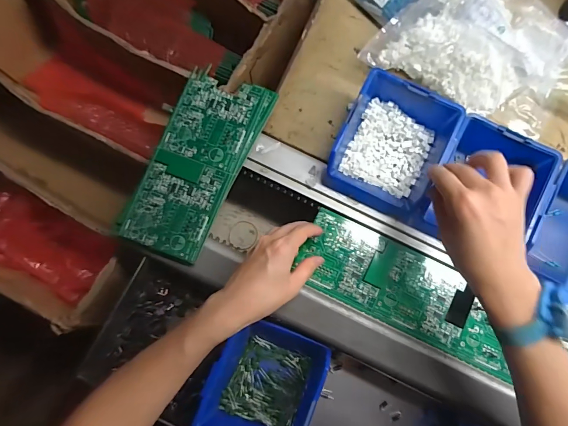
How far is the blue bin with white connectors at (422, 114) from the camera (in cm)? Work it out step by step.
Opposite edges: (418, 85), (364, 204)
Physical span ≈ 15.6 cm
Span in pixels = √((418 − 364)² + (204 − 85)²) = 131 px
Focal length ≈ 340 px
Distance from the camera = focal length × physical span / span in pixels = 340 × 15.6 / 131 = 40.5 cm
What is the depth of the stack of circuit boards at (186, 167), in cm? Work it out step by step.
Opposite edges: (246, 84), (161, 255)
Physical span ≈ 22.4 cm
Span in pixels = √((246 − 161)² + (255 − 84)²) = 191 px
Distance from the camera = focal length × physical span / span in pixels = 340 × 22.4 / 191 = 39.9 cm
